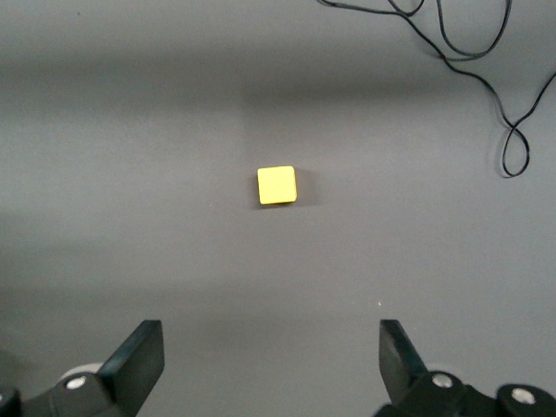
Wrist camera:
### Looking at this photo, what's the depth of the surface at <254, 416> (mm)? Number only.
592

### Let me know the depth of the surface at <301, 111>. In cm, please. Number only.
55.4

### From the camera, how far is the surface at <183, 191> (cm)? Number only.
57.7

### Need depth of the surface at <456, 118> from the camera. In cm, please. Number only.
53.6

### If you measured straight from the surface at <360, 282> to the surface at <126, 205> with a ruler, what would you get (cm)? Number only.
38.4

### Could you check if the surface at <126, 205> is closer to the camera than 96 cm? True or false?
true

